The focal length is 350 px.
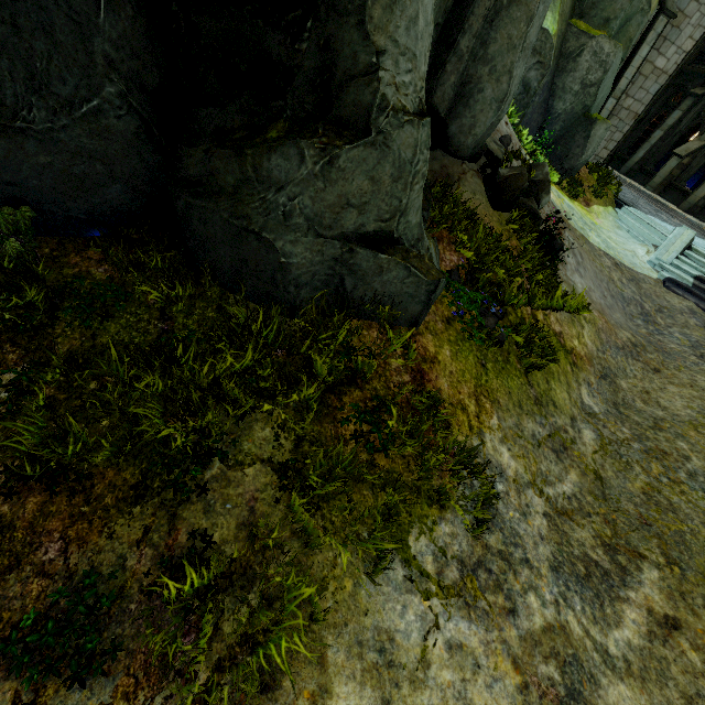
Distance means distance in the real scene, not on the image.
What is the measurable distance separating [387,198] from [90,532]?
3665mm

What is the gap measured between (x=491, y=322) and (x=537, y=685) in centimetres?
401

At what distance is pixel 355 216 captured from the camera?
11.5ft

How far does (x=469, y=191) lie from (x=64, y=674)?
7.91 m

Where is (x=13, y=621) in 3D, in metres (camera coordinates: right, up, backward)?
(-2.02, -1.61, -2.10)

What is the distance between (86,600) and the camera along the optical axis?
7.30ft

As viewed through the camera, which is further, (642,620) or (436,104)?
(436,104)

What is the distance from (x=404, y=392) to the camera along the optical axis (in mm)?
3881

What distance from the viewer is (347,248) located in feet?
12.2

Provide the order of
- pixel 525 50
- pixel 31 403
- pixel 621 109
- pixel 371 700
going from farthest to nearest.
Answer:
pixel 621 109
pixel 525 50
pixel 31 403
pixel 371 700

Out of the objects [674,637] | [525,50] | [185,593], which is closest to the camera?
[185,593]

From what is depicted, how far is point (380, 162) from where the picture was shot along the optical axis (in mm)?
3266

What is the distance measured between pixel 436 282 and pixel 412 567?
9.66 feet

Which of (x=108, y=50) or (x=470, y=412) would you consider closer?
(x=108, y=50)

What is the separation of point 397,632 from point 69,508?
8.31 feet

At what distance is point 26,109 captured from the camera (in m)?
3.04

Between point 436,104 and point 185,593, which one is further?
point 436,104

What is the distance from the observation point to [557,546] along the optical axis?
3.93m

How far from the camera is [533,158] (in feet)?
37.6

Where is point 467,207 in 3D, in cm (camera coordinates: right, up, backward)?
(214, 270, -657)

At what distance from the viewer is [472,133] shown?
6.18m

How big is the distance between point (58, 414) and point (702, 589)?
22.5 ft

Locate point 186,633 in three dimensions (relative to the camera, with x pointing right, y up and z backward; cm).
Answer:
(-97, -165, -207)
